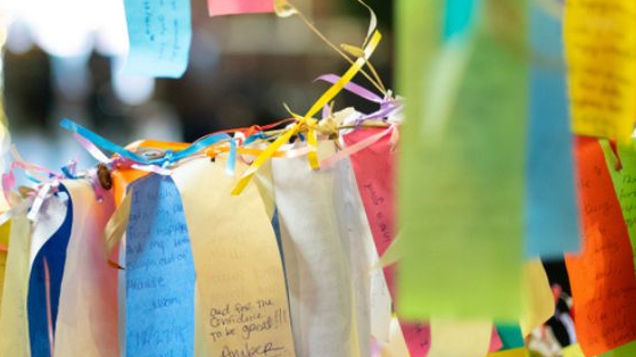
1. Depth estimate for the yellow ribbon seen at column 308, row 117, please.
The depth is 1.30 meters.
